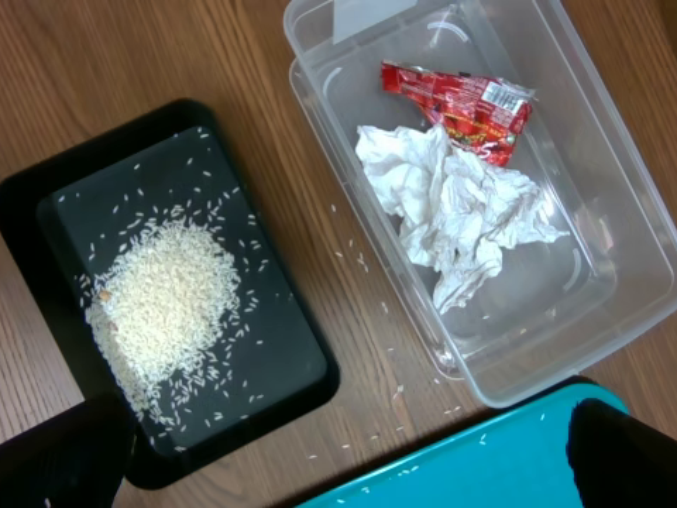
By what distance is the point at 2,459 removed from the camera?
0.215 ft

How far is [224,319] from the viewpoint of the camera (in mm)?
400

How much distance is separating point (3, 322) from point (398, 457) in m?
0.359

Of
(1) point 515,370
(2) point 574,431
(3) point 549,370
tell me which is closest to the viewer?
(2) point 574,431

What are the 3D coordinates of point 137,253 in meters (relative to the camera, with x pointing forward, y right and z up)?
(0.397, -0.172, 0.001)

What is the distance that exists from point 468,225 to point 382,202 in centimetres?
7.4

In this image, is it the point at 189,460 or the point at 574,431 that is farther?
the point at 189,460

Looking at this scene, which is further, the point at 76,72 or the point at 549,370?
the point at 76,72

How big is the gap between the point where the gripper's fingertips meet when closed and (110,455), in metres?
0.047

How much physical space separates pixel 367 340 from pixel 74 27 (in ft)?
1.229

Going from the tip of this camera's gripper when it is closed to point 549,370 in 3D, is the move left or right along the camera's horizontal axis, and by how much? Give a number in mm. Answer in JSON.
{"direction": "right", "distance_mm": 148}

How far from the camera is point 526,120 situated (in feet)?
1.364

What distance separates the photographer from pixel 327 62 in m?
0.404

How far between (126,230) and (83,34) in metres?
0.175

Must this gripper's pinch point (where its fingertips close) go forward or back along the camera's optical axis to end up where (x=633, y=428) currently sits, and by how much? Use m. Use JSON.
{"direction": "back", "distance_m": 0.019}

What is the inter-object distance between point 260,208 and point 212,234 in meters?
0.047

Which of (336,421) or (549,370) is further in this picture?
(336,421)

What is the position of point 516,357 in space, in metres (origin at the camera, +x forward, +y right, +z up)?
(0.402, 0.159, -0.092)

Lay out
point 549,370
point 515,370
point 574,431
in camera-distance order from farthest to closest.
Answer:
point 515,370 → point 549,370 → point 574,431

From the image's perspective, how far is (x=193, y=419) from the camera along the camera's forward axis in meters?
0.397

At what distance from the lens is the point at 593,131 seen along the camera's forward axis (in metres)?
0.352

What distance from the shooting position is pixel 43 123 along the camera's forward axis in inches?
15.67

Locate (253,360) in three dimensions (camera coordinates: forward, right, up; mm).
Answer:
(402, -74, -93)

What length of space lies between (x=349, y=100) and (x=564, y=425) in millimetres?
356

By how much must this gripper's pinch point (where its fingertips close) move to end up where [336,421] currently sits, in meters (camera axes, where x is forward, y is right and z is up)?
(0.311, -0.004, -0.114)

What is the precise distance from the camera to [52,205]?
396 mm

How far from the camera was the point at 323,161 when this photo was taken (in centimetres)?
41.1
